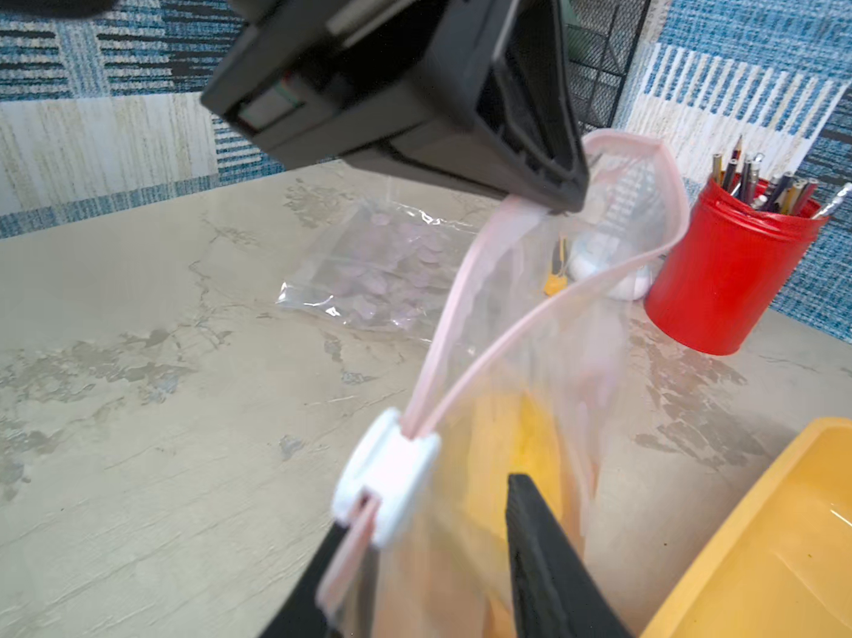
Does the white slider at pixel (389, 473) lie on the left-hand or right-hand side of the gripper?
left
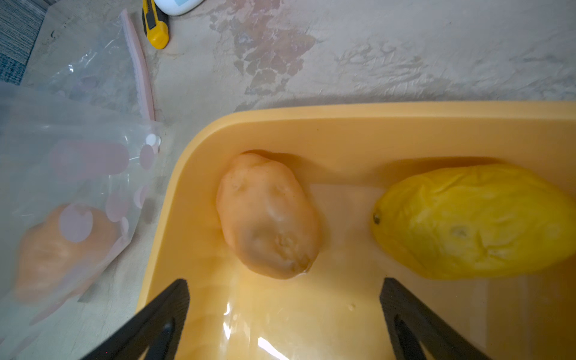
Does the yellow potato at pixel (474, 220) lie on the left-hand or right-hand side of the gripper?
right
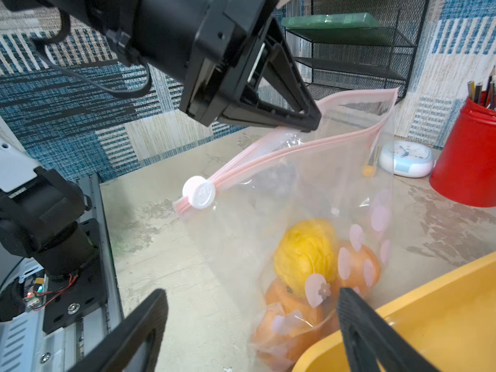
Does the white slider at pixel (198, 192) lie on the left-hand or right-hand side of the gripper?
left
